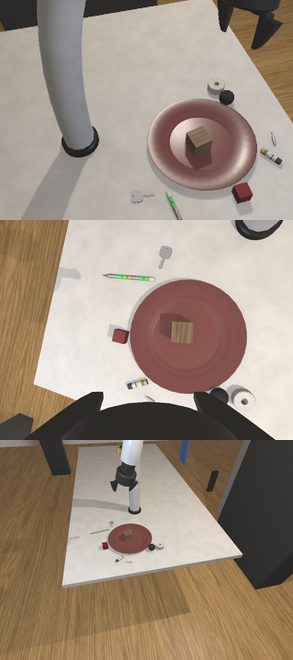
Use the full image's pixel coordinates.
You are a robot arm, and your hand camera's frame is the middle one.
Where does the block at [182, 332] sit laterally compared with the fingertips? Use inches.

About 2.8 in to the right, I think.

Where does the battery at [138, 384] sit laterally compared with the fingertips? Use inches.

About 0.9 in to the left, I think.

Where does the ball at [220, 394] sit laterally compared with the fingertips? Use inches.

About 6.0 in to the right, I think.

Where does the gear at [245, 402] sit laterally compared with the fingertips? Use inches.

About 8.3 in to the right, I think.

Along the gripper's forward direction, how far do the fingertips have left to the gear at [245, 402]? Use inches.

About 9.2 in along the axis.

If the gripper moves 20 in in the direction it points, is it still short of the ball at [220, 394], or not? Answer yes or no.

No

